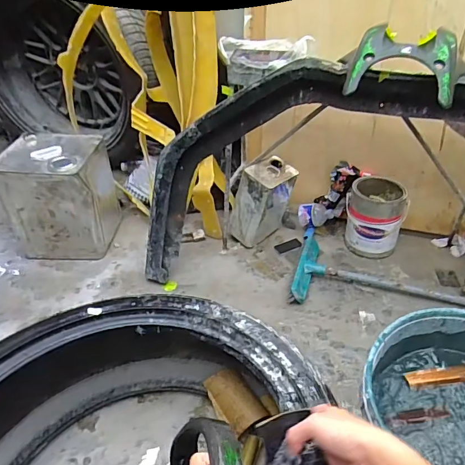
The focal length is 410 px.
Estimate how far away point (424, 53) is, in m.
0.79
